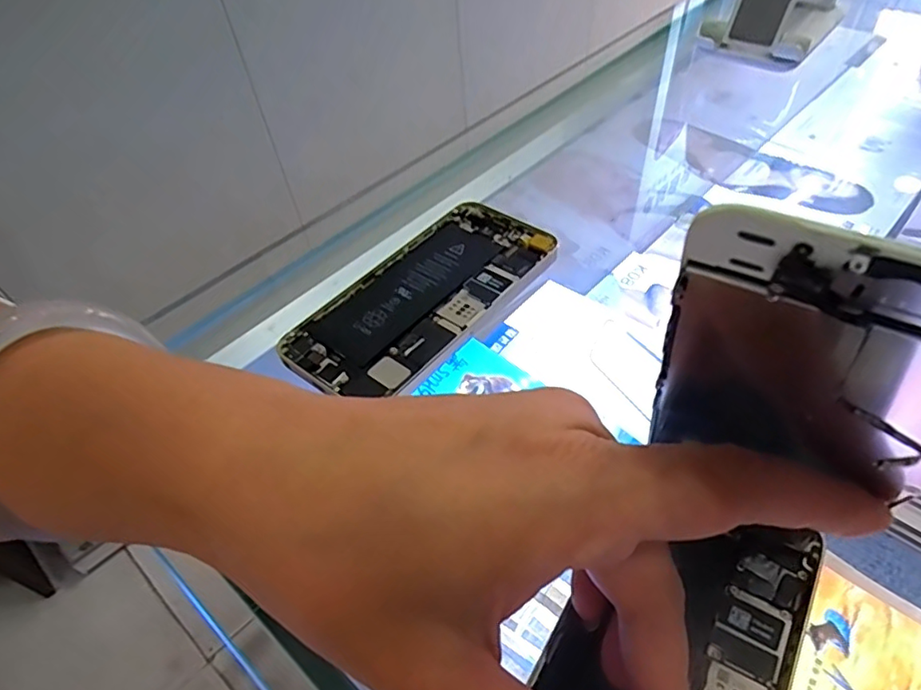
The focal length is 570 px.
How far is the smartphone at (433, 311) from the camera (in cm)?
24.2
